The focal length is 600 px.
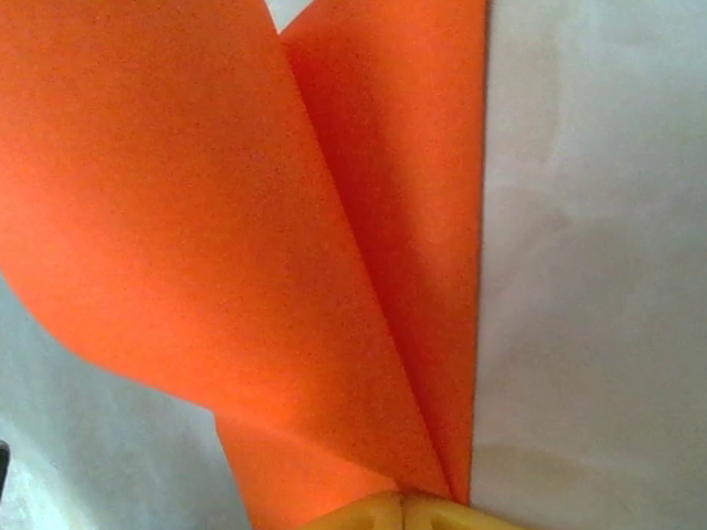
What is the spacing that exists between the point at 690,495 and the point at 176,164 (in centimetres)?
6.5

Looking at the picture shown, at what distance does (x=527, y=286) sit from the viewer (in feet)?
0.231

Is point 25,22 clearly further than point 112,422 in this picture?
No

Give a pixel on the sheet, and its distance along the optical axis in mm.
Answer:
(185, 182), 65 mm

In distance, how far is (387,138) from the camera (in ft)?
0.254

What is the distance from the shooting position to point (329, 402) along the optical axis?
7.8 centimetres

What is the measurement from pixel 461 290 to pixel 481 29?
31 millimetres

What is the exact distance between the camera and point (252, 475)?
11.8cm

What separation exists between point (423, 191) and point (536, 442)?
0.113ft

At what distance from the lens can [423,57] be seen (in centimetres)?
7.2

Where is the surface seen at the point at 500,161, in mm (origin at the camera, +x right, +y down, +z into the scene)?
(17, -12, 70)

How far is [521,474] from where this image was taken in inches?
2.97

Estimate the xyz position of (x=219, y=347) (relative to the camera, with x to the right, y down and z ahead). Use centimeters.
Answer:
(-1.6, 1.0, 7.2)

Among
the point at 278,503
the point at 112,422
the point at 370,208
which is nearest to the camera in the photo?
the point at 370,208

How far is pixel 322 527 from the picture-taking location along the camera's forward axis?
0.252ft

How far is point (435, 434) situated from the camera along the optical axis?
0.263ft

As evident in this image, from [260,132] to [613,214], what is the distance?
0.129 ft

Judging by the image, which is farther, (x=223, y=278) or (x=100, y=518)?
(x=100, y=518)
